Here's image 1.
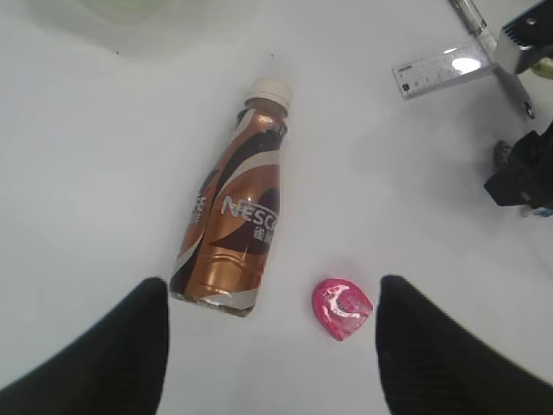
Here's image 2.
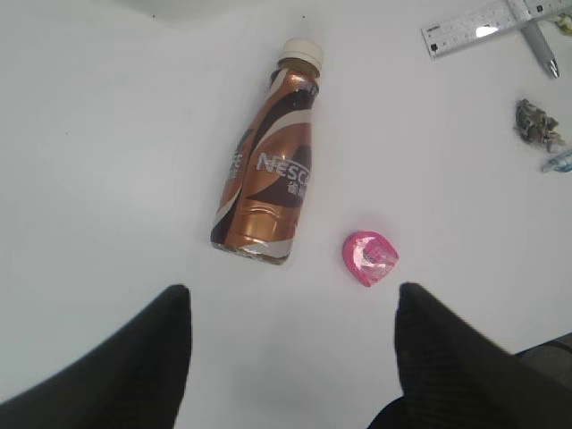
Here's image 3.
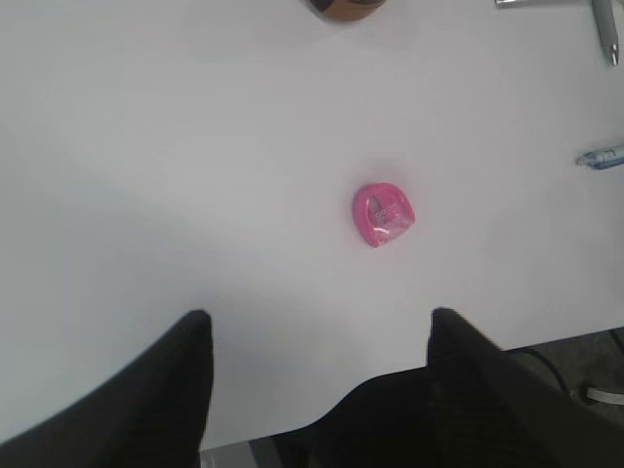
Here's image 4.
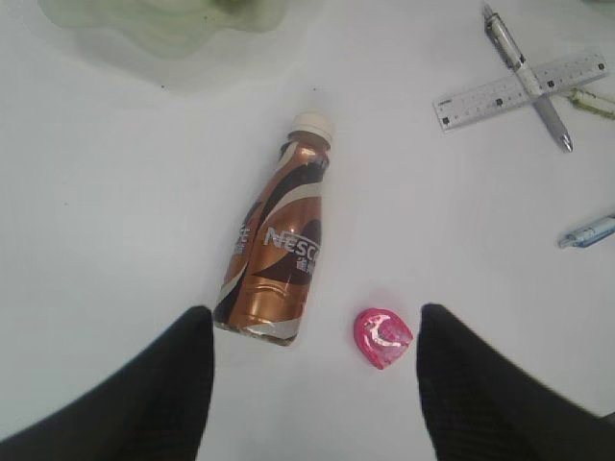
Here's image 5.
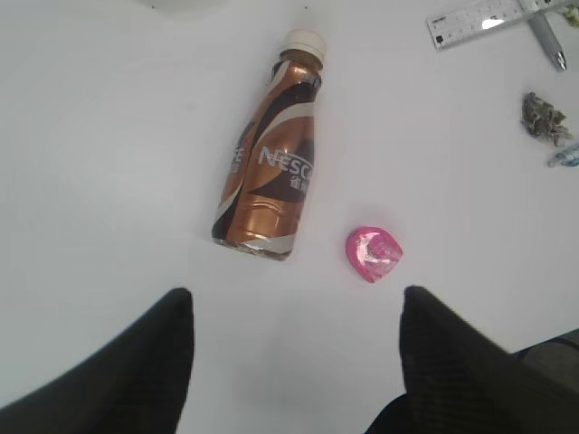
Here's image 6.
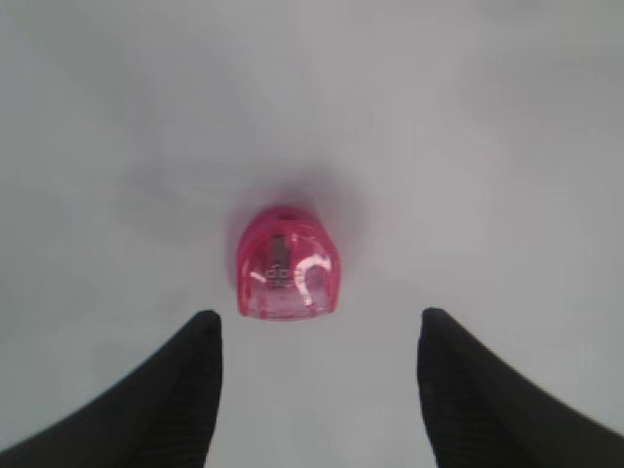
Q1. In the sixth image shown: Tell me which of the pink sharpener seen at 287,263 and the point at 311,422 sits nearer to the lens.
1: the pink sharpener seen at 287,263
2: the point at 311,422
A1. 1

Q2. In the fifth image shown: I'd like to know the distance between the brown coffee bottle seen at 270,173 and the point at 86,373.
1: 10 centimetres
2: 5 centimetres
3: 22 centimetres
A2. 3

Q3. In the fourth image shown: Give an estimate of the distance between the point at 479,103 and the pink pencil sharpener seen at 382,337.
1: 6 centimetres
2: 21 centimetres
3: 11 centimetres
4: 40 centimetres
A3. 2

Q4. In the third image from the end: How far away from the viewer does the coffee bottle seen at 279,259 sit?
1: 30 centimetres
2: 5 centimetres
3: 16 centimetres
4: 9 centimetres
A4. 1

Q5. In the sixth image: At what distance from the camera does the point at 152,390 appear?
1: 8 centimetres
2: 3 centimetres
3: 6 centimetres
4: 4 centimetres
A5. 1

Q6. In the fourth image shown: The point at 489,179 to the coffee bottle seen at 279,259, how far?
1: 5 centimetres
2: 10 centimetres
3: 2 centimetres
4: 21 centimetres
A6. 4

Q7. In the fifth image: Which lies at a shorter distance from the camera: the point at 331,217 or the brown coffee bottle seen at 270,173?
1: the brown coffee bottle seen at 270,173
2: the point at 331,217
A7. 1

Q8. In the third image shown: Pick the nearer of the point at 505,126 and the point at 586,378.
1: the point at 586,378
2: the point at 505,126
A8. 2

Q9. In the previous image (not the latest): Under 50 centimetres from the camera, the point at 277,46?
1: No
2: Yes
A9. 2

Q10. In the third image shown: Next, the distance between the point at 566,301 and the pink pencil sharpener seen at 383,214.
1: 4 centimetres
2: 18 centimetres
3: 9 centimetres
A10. 2

